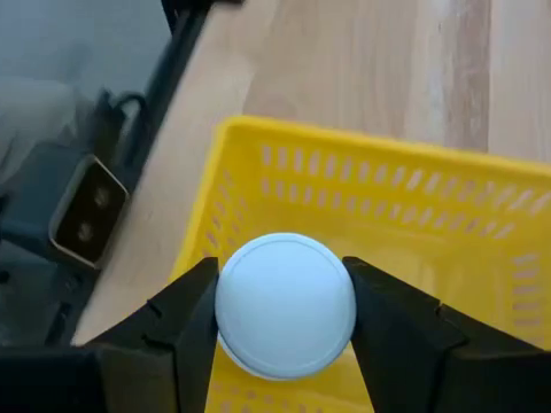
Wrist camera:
Of the two, the pill bottle at pixel column 284, row 304 and point column 142, row 280, the farther is point column 142, row 280.
Point column 416, row 33 and the pill bottle at pixel column 284, row 304 sit about 226 millimetres from each other.
From the look of it, point column 98, row 296 is 189 millimetres from the camera.
The z-distance from the camera to point column 416, row 33 is 255 millimetres.
A straight line from point column 98, row 296 to point column 142, row 280 would be 25 millimetres long.
Between point column 79, row 208 and point column 141, row 224, the nearer to the camera turns out to be point column 79, row 208.
Measured from the camera, point column 270, row 87 is 238 millimetres away.
